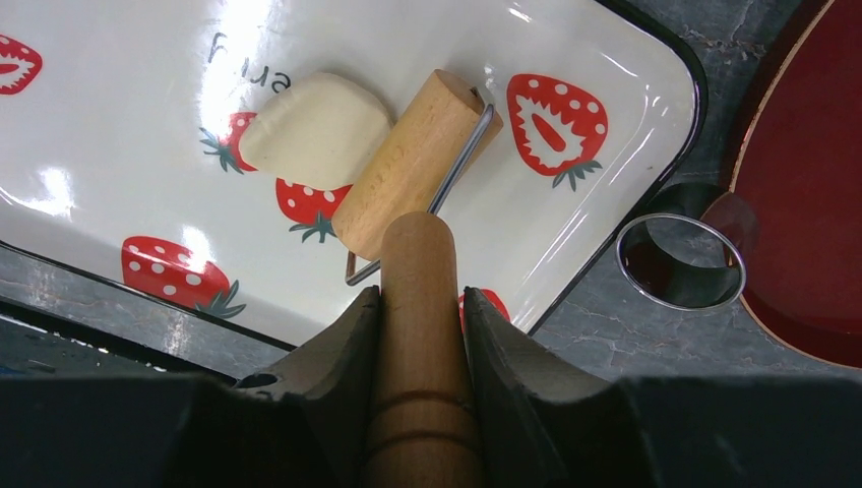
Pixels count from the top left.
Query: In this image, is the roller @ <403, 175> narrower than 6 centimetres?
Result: yep
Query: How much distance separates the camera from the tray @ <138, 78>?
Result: From the lens, the tray @ <138, 78> is about 22 centimetres away.
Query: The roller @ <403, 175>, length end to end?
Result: At full length, the roller @ <403, 175> measures close to 10 centimetres.
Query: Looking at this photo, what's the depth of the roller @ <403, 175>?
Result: The depth of the roller @ <403, 175> is 20 centimetres.
